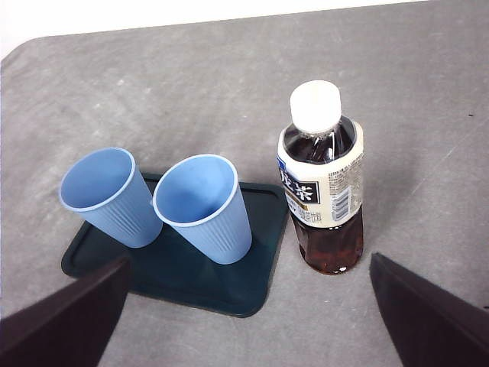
### In this gripper-camera view, which is farther from the fingertips: the dark tea bottle or the dark tray at (172, 271)?
[a] the dark tray [b] the dark tea bottle
[a] the dark tray

### If the robot picked up the blue cup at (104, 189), which horizontal direction would it need to carry it to reach the dark tea bottle?
[a] right [b] left
[a] right

### In the picture, does the path from the dark tray at (172, 271) to the blue cup go down or up?
[a] up [b] down
[a] up

### which direction in depth does the dark tea bottle travel to get to the blue cup: farther from the camera or closer to it?
[a] closer [b] farther
[b] farther

